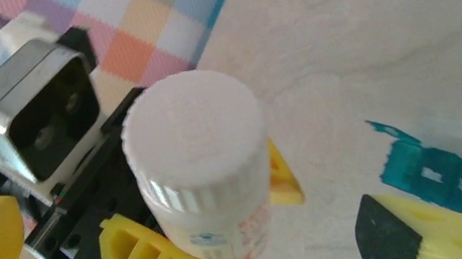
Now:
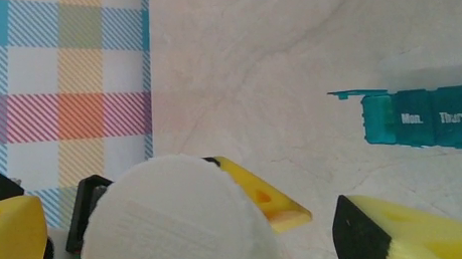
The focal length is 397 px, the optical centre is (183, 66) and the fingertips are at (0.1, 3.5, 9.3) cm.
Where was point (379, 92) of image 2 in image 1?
[413, 141]
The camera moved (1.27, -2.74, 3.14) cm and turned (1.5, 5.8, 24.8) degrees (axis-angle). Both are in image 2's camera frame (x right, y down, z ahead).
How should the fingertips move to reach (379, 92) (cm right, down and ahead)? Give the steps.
Same point in image 1: (413, 141)
Lens distortion: small
Without the rotation = (413, 141) rotated by (-1.5, -5.8, -24.8) degrees = (375, 57)
Parallax in y = 57 - 92 = -35 px
Pixels from centre = 57 - 66 = -9 px
Depth = (focal length × move down - pixels from centre × move ahead) / parallax = (397 × (-2.74) - (-9) × 3.14) / (-35) = (-1087.78 - (-28.26)) / (-35) = -1059.52 / (-35) = 30.3 cm
Right of the camera = (x - centre x) × depth / focal length = (379 - 183) × 30.3 / 397 = 15.0 cm
Down from the camera = (y - centre y) × depth / focal length = (92 - 66) × 30.3 / 397 = 2.0 cm
From the fingertips = (right, down, depth) - fingertips = (15.0, 2.0, 30.3) - (0.1, 3.5, 9.3) = (14.9, -1.5, 21.0) cm
If I closed now, would that point be between the fingertips? no
